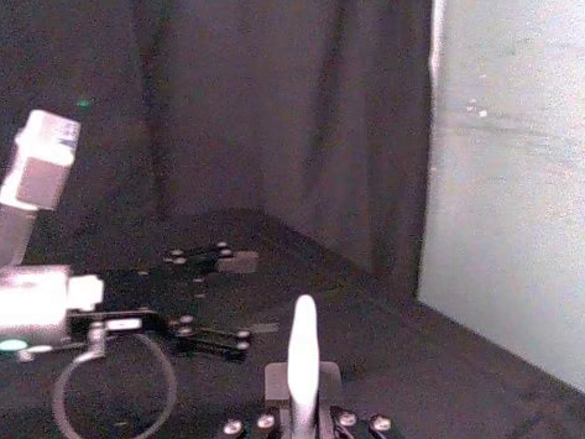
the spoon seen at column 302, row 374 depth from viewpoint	5.7 inches
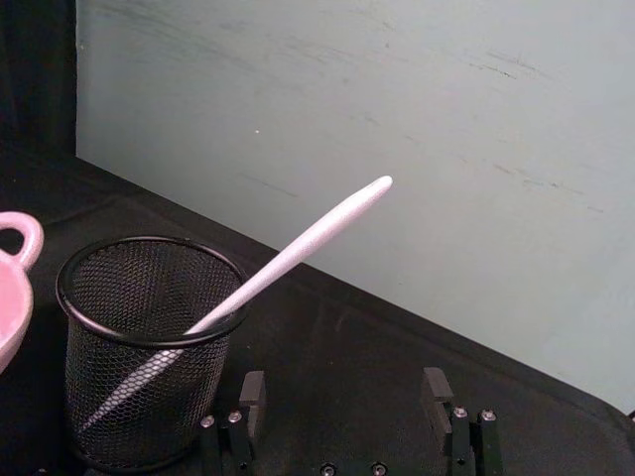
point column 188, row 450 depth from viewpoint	8.5 inches
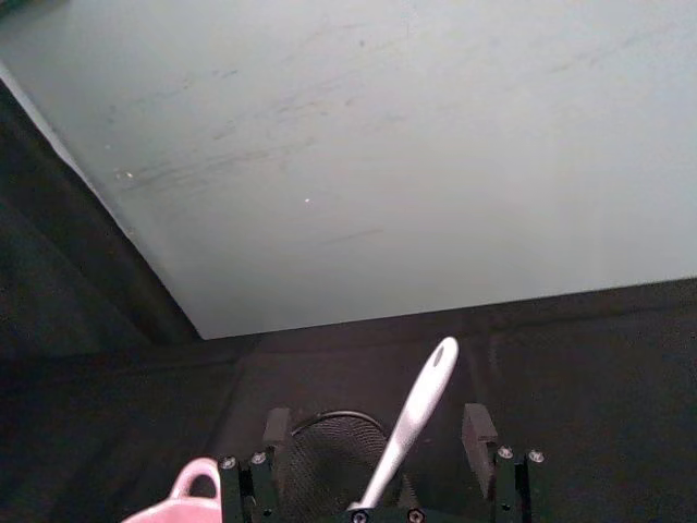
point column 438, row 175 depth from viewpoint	27.6 inches
